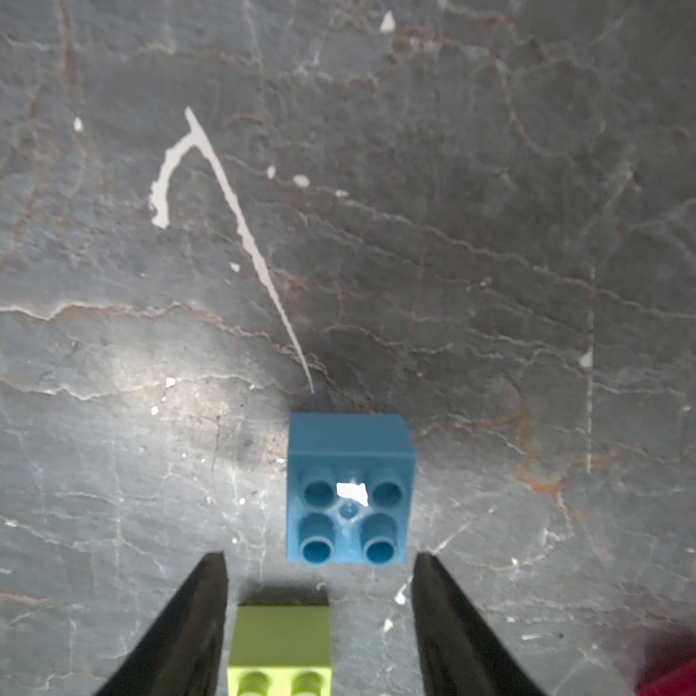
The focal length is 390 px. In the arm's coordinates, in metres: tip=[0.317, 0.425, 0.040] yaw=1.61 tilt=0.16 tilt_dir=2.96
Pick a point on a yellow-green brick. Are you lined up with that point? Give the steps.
Yellow-green brick: at (280, 651)
Where the gripper would land: (326, 555)
Offset right in the picture ≈ -0.014 m
Offset up in the picture ≈ -0.043 m
Picture right, in the arm's axes = (cos(yaw), sin(yaw)) = (cos(1.61), sin(1.61)) = (-0.039, 0.999)
Picture up, in the arm's axes = (-sin(yaw), cos(yaw)) = (-0.999, -0.039)
Move = offset right * picture right + offset up * picture up = -0.014 * (-0.039, 0.999) + (-0.043) * (-0.999, -0.039) = (0.044, -0.012) m
Goal = tip + move = (0.317, 0.425) + (0.044, -0.012) = (0.361, 0.413) m
Distance to move = sqrt(0.044^2 + (-0.012)^2) = 0.046 m
Lined up (within 0.02 m)? 0.046 >= 0.02, so no
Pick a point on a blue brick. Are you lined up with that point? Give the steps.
Blue brick: at (346, 488)
Where the gripper would land: (326, 555)
Offset right in the picture ≈ 0.005 m
Offset up in the picture ≈ 0.018 m
Picture right, in the arm's axes = (cos(yaw), sin(yaw)) = (cos(1.61), sin(1.61)) = (-0.039, 0.999)
Picture up, in the arm's axes = (-sin(yaw), cos(yaw)) = (-0.999, -0.039)
Move = offset right * picture right + offset up * picture up = 0.005 * (-0.039, 0.999) + 0.018 * (-0.999, -0.039) = (-0.018, 0.004) m
Goal = tip + move = (0.317, 0.425) + (-0.018, 0.004) = (0.299, 0.429) m
Distance to move = sqrt((-0.018)^2 + 0.004^2) = 0.018 m
Lined up (within 0.02 m)? 0.018 < 0.02, so yes
